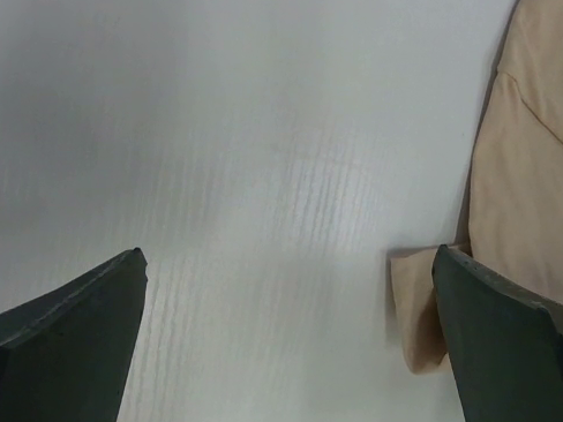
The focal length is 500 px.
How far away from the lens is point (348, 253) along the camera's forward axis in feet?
0.779

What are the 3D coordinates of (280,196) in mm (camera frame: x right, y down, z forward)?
(0, -6, 212)

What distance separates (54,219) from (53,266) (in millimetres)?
16

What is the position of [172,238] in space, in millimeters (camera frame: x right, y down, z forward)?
(-41, 10, 190)

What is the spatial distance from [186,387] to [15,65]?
13.4 centimetres

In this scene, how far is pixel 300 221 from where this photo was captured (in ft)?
0.720

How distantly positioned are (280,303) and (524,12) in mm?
209

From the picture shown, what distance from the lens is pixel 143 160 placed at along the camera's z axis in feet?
0.587

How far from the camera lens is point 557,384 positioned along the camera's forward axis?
7.9 centimetres

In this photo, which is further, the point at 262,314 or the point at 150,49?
the point at 262,314

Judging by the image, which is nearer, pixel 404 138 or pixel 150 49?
pixel 150 49

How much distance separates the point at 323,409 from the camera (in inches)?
9.69

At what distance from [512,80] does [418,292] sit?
132 mm

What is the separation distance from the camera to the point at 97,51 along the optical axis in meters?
0.164

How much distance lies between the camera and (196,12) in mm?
179

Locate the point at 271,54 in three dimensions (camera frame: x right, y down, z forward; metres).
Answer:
(-0.004, -0.062, 0.197)

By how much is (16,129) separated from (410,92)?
0.558 ft

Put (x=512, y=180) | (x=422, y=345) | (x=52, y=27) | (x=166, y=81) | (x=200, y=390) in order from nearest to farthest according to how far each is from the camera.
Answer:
(x=52, y=27) < (x=166, y=81) < (x=200, y=390) < (x=422, y=345) < (x=512, y=180)

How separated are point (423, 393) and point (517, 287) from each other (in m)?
0.203

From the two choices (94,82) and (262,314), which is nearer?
(94,82)

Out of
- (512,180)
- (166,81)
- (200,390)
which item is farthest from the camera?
(512,180)

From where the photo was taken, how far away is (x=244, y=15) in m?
0.188

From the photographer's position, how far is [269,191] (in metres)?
0.208
